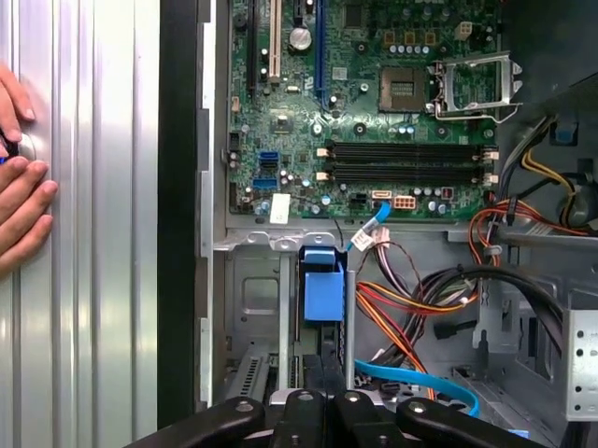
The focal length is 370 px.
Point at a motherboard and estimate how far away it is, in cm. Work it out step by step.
Position in the image: (348, 121)
Edge pixels: (229, 107), (484, 110)
Apparent size = √((484 - 229)² + (110 - 107)²) = 255 px
Real size ≈ 22.7 cm
Distance from the camera = focal length · real size / apparent size = 370 · 22.7 / 255 = 32.9 cm
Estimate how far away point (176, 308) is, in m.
0.185
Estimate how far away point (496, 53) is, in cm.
31.3
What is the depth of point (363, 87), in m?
0.335
